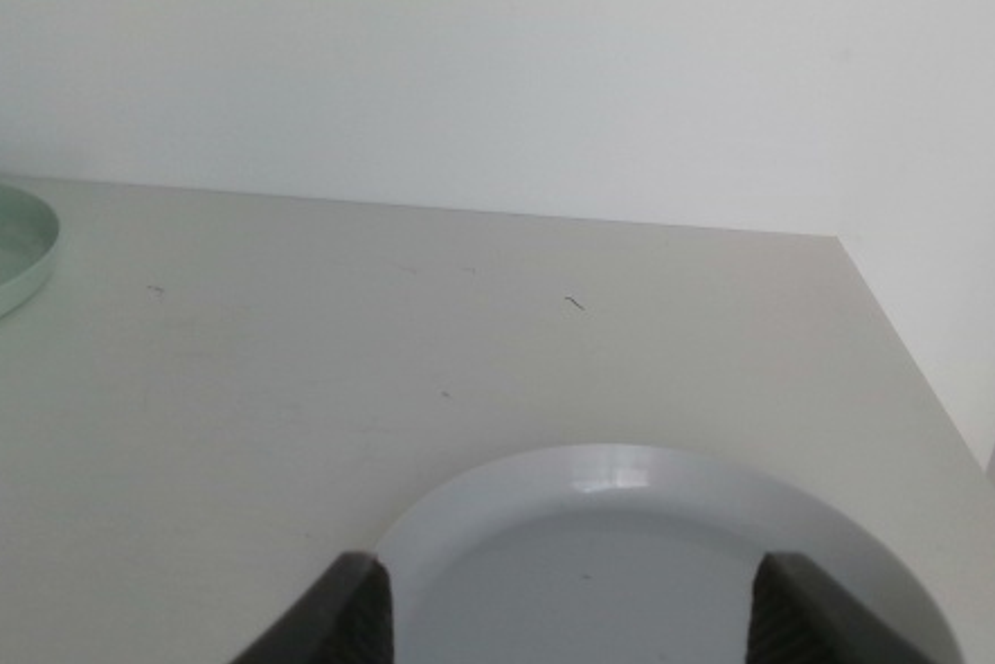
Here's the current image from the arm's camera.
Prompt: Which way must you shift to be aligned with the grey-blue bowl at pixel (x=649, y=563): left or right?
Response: right

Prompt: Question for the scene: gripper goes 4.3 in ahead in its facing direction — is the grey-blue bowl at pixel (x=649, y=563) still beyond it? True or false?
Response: true

